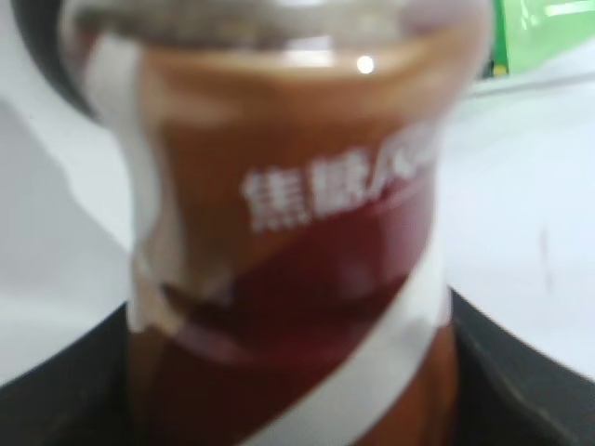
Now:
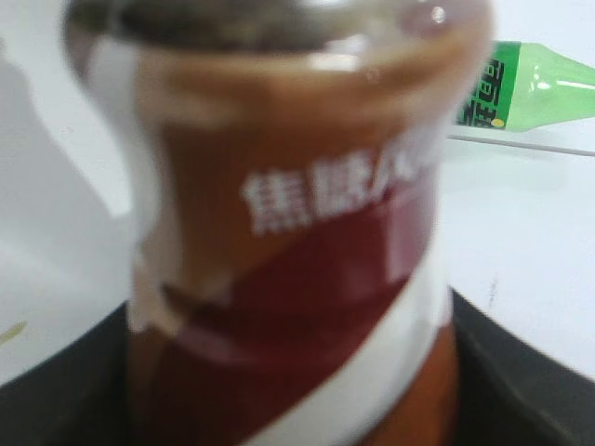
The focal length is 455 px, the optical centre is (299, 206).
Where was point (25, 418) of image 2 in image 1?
on the gripper
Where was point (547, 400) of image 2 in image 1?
on the gripper
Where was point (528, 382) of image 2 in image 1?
on the gripper
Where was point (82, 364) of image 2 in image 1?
on the gripper
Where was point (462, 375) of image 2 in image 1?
on the gripper
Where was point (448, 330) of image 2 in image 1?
on the gripper
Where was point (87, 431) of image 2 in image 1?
on the gripper
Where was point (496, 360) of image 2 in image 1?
on the gripper
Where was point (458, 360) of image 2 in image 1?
on the gripper
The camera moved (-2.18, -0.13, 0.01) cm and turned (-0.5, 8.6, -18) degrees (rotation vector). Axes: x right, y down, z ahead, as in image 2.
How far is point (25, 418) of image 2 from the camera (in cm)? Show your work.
Same point in image 1: it moves with the camera, so can't triangulate
Estimated depth ~ 6.1 cm
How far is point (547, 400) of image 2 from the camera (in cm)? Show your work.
Same point in image 1: it moves with the camera, so can't triangulate
Estimated depth ~ 6.4 cm
